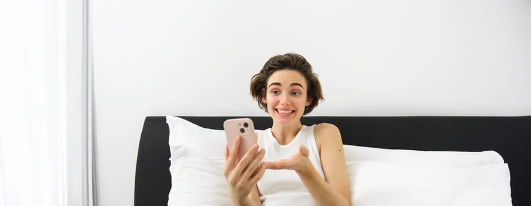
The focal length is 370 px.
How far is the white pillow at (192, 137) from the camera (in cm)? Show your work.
Endpoints: (169, 134), (226, 140)
Real size ≈ 22.7 cm
Apparent size = √((226 − 169)² + (140 − 134)²) = 57 px
Distance from the camera = focal length × real size ÷ apparent size = 370 × 22.7 ÷ 57 = 147.4 cm
